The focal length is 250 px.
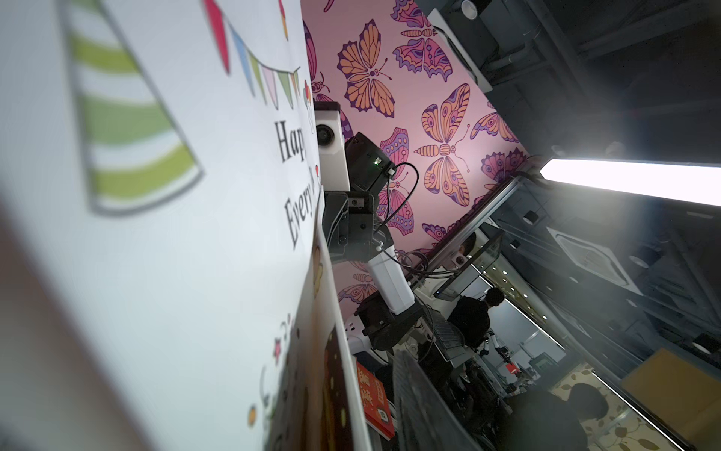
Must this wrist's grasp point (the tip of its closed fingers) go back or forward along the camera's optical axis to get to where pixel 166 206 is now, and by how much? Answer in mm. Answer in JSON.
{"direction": "back", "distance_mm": 59}

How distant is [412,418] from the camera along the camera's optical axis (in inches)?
2.97

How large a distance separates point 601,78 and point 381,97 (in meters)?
2.203

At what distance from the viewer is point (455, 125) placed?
2.353ft

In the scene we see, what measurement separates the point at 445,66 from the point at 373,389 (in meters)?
1.035

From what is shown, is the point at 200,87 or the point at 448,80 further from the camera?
the point at 448,80

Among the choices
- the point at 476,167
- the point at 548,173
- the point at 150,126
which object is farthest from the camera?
the point at 476,167

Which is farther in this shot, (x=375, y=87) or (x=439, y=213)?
(x=439, y=213)

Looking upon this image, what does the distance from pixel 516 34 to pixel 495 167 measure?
190.8cm

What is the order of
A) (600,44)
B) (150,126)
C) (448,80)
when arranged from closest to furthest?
(150,126) < (448,80) < (600,44)

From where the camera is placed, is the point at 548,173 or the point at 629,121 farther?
the point at 629,121

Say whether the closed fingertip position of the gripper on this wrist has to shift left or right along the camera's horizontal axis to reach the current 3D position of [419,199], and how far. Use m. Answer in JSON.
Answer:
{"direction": "right", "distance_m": 0.211}

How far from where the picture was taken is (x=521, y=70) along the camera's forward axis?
216.4 centimetres

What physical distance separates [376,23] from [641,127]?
2.172m

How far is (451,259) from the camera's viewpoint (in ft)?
2.558

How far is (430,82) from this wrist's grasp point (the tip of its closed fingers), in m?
0.748

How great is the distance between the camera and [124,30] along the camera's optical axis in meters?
0.034

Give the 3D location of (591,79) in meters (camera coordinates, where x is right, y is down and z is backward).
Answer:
(1.713, -0.932, -1.785)

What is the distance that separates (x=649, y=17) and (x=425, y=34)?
5.730ft

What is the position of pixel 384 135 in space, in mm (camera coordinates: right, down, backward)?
(100, -225, -710)

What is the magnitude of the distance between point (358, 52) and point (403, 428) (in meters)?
0.743

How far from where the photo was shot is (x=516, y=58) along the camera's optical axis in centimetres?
205.6

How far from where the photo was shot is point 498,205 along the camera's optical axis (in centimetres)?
74.5

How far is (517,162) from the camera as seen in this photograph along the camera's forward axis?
753 millimetres

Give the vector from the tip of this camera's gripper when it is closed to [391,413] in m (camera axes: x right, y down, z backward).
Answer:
(0.159, 0.619, -0.845)

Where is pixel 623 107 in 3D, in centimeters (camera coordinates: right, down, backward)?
(187.4, -71.9, -172.2)

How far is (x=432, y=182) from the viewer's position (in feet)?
2.464
